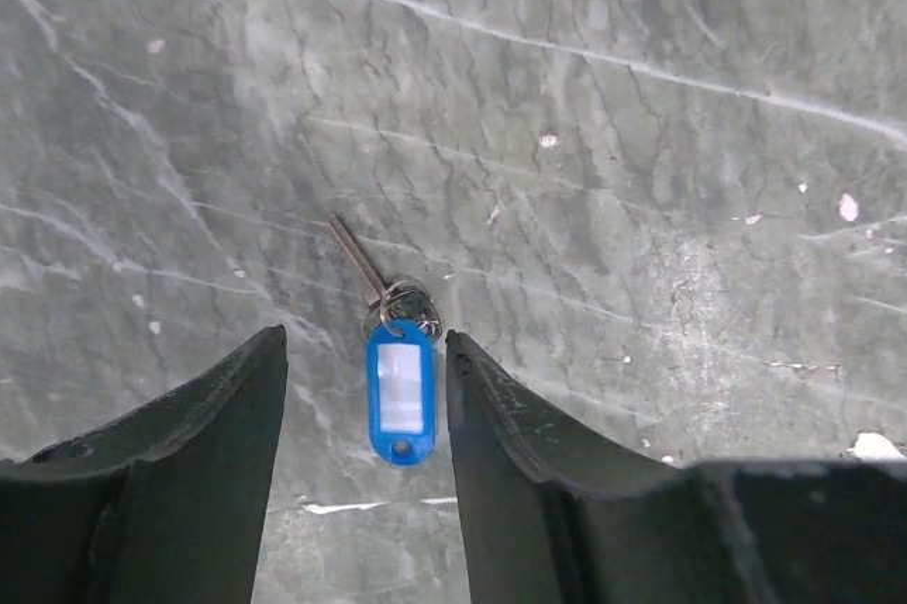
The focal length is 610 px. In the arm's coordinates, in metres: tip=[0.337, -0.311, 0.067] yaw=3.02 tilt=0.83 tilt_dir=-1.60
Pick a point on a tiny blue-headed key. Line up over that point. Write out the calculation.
Tiny blue-headed key: pixel (402, 325)
Going straight down, the gripper lands at: (387, 313)
Offset right in the image ≈ 0.005 m
Offset up in the image ≈ -0.004 m
Image right, in the arm's axes = (cos(yaw), sin(yaw)) = (cos(3.02), sin(3.02)) = (-0.993, 0.121)
Image up, in the arm's axes = (-sin(yaw), cos(yaw)) = (-0.121, -0.993)
Move = offset right × image right + offset up × image up = 0.005 × (-0.993, 0.121) + (-0.004) × (-0.121, -0.993) = (-0.004, 0.005) m
Goal = tip + move = (0.337, -0.311) + (-0.004, 0.005) = (0.333, -0.306) m
Length of the move = √((-0.004)² + 0.005²) = 0.006 m
Lined up already (within 0.02 m)? 0.006 < 0.02, so yes
